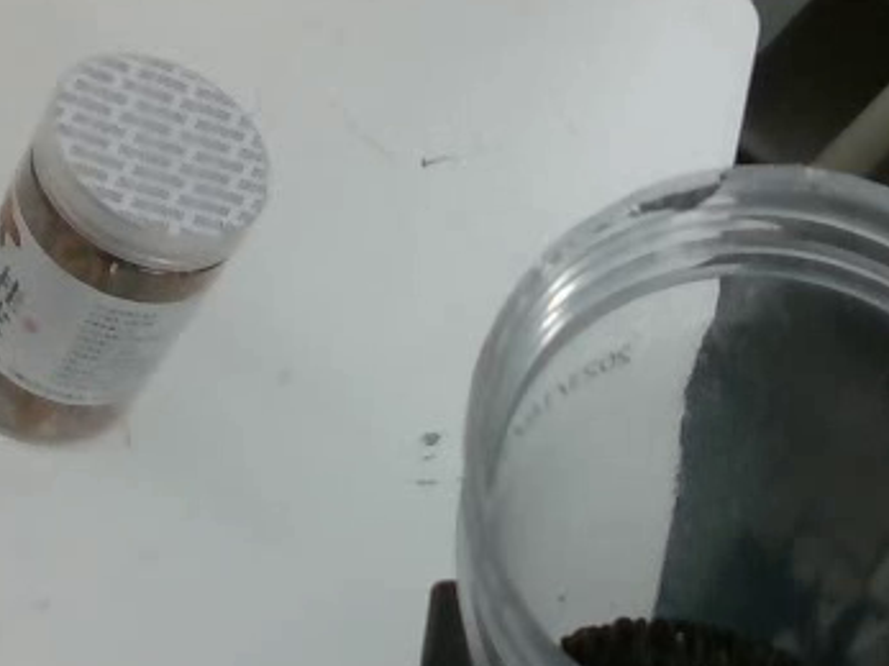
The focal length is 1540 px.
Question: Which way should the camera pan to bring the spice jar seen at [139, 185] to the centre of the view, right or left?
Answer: Left

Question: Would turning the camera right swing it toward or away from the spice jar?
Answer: Away from

